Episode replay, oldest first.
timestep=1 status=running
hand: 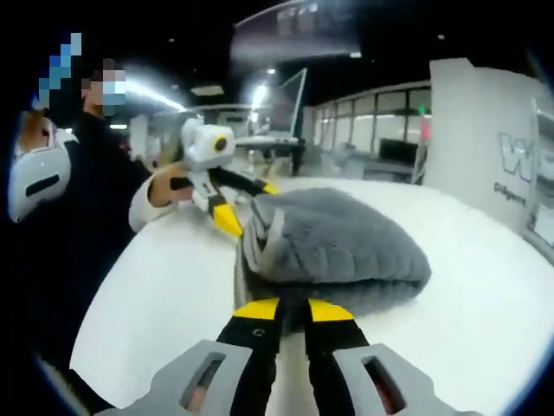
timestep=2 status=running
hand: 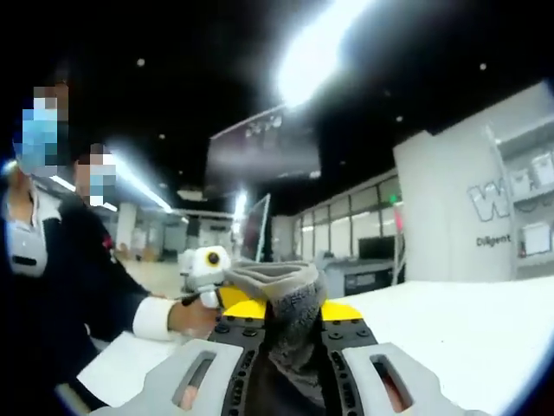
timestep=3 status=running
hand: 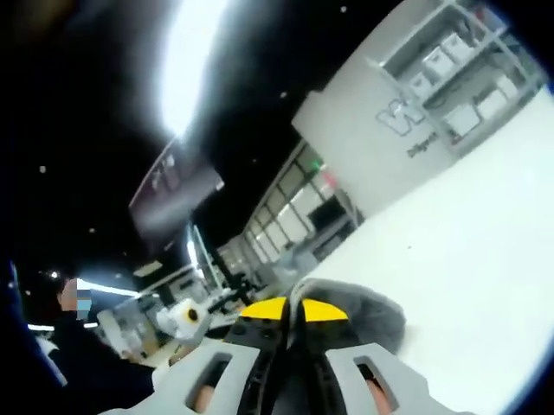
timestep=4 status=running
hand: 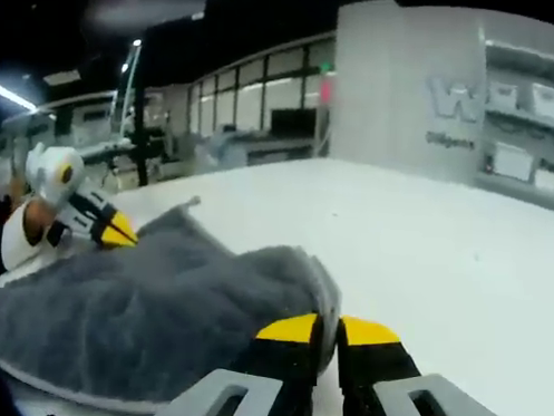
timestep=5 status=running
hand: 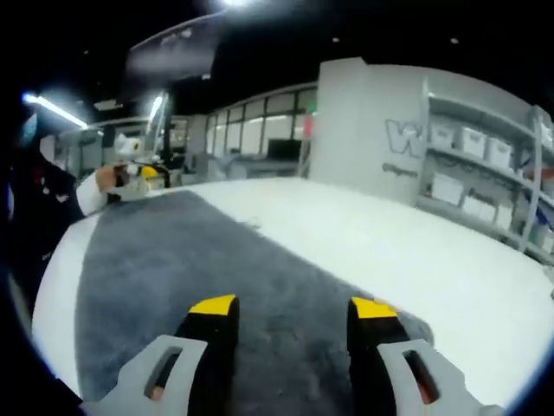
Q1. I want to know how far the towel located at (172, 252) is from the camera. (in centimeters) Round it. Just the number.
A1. 23

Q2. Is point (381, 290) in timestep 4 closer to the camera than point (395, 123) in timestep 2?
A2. Yes

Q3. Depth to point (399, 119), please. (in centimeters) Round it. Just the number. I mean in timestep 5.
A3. 189

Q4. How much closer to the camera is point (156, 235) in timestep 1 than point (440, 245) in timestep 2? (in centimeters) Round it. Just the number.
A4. 156

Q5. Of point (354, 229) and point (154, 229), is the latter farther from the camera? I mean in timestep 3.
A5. No

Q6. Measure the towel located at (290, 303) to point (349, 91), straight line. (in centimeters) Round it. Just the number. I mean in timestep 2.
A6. 234

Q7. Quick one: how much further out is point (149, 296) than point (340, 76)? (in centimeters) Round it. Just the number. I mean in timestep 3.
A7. 133

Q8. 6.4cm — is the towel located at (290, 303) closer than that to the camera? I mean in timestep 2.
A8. No

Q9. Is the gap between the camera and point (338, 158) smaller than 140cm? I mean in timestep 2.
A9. No

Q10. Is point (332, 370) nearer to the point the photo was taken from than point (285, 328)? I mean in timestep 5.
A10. Yes

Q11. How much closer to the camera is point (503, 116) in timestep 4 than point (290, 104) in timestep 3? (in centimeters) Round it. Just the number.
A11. 118

